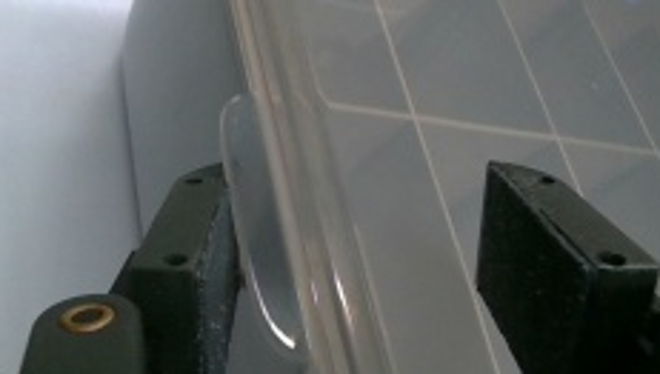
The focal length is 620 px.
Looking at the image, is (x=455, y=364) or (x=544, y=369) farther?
(x=455, y=364)

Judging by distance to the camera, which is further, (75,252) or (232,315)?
(75,252)

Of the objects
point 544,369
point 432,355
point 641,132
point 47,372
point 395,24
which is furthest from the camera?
point 641,132

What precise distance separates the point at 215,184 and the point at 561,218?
4.9cm

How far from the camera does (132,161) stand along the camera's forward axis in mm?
177

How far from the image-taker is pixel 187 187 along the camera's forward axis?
93mm

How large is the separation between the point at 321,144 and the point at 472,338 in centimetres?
6.7

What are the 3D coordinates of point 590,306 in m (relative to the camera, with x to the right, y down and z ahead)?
(0.030, 0.014, 0.074)

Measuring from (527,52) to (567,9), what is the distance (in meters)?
0.039

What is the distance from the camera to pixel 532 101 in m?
0.203

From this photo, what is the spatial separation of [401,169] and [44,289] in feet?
0.305

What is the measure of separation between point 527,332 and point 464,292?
54mm

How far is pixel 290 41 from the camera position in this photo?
0.098 meters

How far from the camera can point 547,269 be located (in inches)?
3.24

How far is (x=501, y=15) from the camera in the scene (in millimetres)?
209

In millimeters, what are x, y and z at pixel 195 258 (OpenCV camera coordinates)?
(-16, 9, 74)

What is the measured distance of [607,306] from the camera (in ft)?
0.243

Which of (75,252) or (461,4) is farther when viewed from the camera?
(461,4)

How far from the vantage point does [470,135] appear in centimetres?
17.7

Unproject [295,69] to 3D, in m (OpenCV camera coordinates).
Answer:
(-0.005, -0.018, 0.096)

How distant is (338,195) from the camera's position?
89mm

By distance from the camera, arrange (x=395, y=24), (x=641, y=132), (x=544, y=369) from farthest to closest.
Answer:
(x=641, y=132) > (x=395, y=24) > (x=544, y=369)

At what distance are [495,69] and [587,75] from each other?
0.051m
